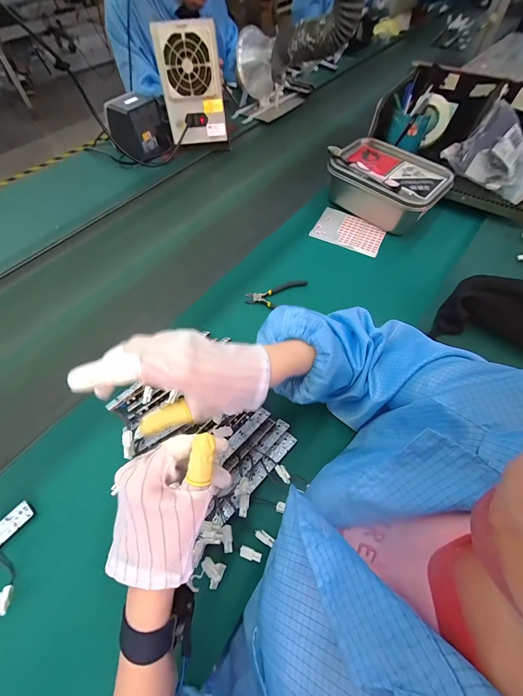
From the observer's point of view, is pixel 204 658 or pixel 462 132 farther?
pixel 462 132

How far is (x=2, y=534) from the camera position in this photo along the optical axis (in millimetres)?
360

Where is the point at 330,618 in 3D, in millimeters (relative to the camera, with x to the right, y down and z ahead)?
(42, 166, 171)

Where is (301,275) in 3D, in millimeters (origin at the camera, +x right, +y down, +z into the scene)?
(92, -166, 641)

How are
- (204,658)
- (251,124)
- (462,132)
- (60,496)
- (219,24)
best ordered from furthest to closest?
(219,24) → (251,124) → (462,132) → (60,496) → (204,658)

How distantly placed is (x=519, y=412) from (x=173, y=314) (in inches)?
33.86

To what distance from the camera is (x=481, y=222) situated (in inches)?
25.79

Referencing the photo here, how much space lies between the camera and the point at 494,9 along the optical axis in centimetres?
93.1

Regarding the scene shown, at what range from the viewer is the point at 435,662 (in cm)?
13.3

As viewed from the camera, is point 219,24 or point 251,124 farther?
point 219,24

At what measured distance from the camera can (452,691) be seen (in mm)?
125

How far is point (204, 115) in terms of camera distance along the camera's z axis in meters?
0.786

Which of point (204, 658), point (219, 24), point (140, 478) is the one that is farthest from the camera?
point (219, 24)

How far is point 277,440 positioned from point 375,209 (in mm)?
553

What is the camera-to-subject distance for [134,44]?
98.4 centimetres

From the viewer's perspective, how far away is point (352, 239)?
2.082 feet

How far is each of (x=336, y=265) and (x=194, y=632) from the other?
641 millimetres

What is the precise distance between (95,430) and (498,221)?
0.946 meters

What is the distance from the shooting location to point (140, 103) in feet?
2.502

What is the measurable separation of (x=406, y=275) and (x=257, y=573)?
58.9 cm

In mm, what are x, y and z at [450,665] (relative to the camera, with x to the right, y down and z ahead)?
(88, 147, 130)

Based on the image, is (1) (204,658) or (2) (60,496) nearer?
(1) (204,658)

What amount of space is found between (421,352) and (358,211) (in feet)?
1.529
